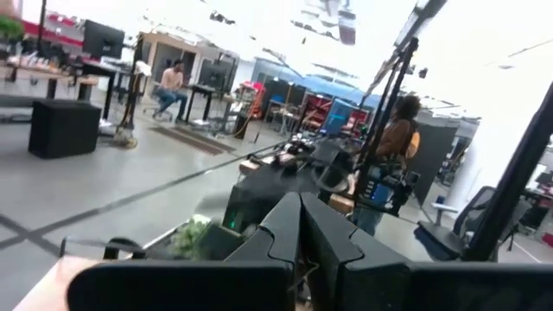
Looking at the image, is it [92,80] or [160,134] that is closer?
[92,80]

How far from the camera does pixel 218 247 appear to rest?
0.66 metres

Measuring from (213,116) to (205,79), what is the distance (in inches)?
28.77

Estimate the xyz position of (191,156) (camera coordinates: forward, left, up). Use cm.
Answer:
(411.5, 127.6, 1.4)

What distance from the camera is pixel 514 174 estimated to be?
57.1 cm

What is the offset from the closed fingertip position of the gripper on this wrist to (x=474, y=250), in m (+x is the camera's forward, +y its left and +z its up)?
(0.507, -0.428, -0.189)

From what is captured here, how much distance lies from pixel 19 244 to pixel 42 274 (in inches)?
12.91

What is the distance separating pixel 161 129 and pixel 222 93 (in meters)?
1.31

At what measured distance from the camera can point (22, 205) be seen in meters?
2.05

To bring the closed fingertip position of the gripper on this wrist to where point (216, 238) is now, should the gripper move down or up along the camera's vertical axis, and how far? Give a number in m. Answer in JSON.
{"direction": "down", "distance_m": 0.169}

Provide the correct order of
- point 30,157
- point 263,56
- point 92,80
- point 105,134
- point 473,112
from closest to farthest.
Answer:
1. point 30,157
2. point 92,80
3. point 105,134
4. point 473,112
5. point 263,56

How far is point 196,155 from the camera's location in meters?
4.26

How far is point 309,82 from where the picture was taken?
16.739ft

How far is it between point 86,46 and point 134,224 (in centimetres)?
254.4

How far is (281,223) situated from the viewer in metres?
0.08

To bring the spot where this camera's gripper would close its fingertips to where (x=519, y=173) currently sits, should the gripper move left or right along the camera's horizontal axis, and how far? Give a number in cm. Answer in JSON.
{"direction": "right", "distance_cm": 48.4}

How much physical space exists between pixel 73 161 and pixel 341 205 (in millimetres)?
2837

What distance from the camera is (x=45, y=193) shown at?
2.27 meters

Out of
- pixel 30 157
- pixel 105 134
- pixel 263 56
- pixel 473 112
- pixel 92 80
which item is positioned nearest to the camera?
pixel 30 157

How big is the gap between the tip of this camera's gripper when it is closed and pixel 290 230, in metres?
0.04

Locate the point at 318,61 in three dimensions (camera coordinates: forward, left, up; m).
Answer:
(4.944, -0.711, 1.698)

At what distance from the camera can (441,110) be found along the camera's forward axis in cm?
460.4

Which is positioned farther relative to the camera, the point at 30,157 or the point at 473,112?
the point at 473,112

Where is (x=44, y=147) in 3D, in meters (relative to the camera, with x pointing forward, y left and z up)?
(2.740, 2.314, 0.103)

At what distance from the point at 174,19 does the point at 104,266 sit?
591.4cm

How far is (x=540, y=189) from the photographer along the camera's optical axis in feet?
15.20

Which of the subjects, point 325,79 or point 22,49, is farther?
point 325,79
